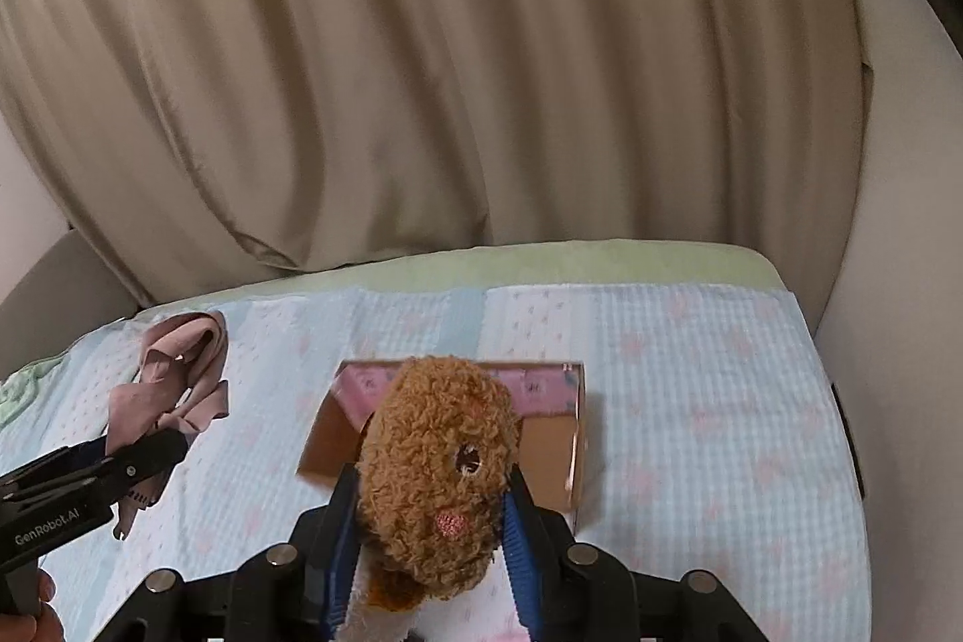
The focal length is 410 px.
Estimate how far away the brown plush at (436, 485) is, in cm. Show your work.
Real size: about 3.8 cm
Endpoints: (359, 471), (501, 498)
Size in pixels = sqrt((501 - 359)^2 + (498 - 471)^2) = 145 px
Distance from the camera = focal length * real size / size in pixels = 410 * 3.8 / 145 = 10.7 cm
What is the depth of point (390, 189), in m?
0.77
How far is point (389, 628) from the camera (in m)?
0.12
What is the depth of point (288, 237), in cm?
87.4
